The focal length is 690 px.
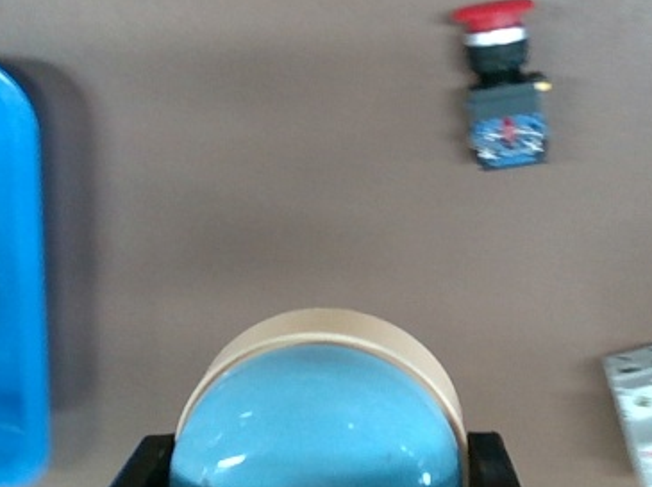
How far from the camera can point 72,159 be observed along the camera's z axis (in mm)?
401

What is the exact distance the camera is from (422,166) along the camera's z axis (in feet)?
1.197

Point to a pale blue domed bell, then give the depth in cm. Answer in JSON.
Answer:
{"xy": [317, 486], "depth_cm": 12.2}

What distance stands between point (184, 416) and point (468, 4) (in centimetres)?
26.5

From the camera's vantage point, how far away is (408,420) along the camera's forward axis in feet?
0.420

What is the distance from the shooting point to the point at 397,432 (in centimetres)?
12.6

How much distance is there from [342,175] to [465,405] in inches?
5.99

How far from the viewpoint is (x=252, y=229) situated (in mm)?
394

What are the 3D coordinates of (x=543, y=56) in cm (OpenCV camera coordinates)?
(10.9, -9.4, 33.6)

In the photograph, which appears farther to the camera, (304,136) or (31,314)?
(31,314)

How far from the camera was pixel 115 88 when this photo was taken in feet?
1.259

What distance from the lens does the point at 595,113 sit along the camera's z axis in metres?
0.340

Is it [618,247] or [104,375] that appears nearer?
[618,247]

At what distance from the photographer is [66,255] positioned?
0.421 metres

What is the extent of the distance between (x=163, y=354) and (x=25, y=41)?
19.6cm

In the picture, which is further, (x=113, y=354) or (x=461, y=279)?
(x=113, y=354)

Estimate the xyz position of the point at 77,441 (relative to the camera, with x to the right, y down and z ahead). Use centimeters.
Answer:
(-16.0, 12.8, 46.2)

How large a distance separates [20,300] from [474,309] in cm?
25.5
